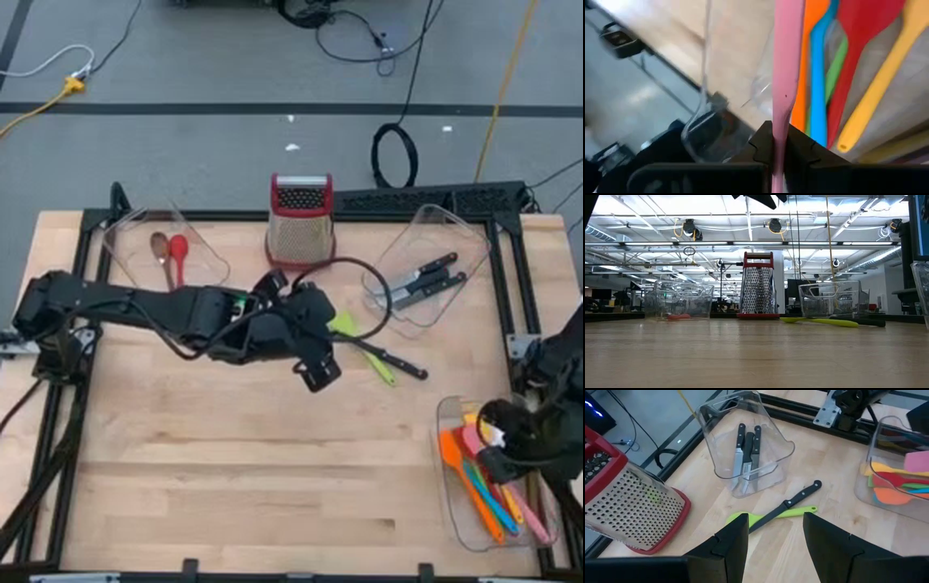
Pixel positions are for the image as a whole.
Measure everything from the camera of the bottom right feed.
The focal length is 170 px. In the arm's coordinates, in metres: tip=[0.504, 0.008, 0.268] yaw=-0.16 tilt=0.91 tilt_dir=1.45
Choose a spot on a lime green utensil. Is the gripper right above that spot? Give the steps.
Lime green utensil: pixel (753, 519)
Spot straight below the gripper: (771, 571)
Error right in the picture ≈ -0.034 m
Error up in the picture ≈ 0.101 m
Picture right, in the arm's axes = (cos(yaw), sin(yaw)) = (cos(-0.16), sin(-0.16)) = (0.987, -0.159)
Picture up, in the arm's axes = (-sin(yaw), cos(yaw)) = (0.159, 0.987)
Move = error right * picture right + error up * picture up = -0.034 * (0.987, -0.159) + 0.101 * (0.159, 0.987) = (-0.017, 0.105) m
Goal = tip + move = (0.504, 0.008) + (-0.017, 0.105) = (0.487, 0.113) m
Distance to move = sqrt((-0.017)^2 + 0.105^2) = 0.106 m
Lined up (within 0.02 m)? 0.106 >= 0.02, so no
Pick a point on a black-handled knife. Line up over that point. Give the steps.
Black-handled knife: pixel (792, 503)
Spot straight below the gripper: (771, 571)
Error right in the picture ≈ 0.051 m
Error up in the picture ≈ 0.133 m
Picture right, in the arm's axes = (cos(yaw), sin(yaw)) = (cos(-0.16), sin(-0.16)) = (0.987, -0.159)
Picture up, in the arm's axes = (-sin(yaw), cos(yaw)) = (0.159, 0.987)
Move = error right * picture right + error up * picture up = 0.051 * (0.987, -0.159) + 0.133 * (0.159, 0.987) = (0.071, 0.123) m
Goal = tip + move = (0.504, 0.008) + (0.071, 0.123) = (0.575, 0.131) m
Distance to move = sqrt(0.071^2 + 0.123^2) = 0.142 m
Already lined up (within 0.02 m)? 0.142 >= 0.02, so no
